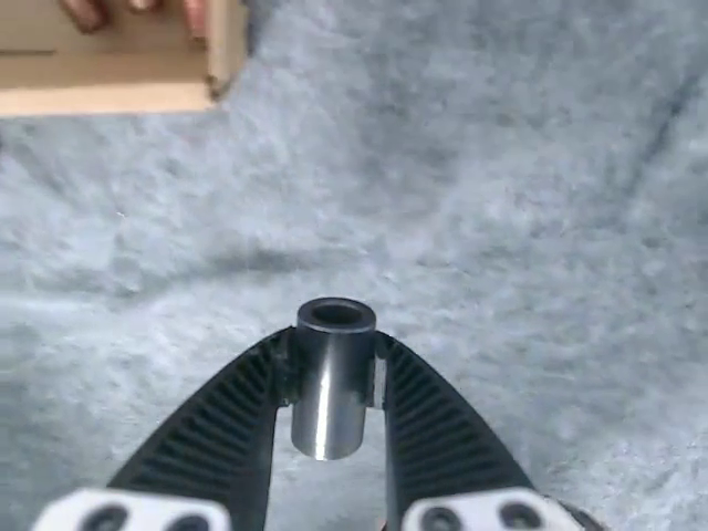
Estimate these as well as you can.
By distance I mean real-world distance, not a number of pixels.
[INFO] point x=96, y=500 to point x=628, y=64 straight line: 16.2 centimeters.
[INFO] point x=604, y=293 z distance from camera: 17.8 centimeters.
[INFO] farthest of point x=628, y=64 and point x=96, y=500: Point x=628, y=64.
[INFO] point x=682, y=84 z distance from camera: 14.4 centimeters.
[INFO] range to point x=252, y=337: 18.8 centimeters.
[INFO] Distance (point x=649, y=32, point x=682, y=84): 1.9 centimeters.
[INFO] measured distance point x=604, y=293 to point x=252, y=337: 12.9 centimeters.
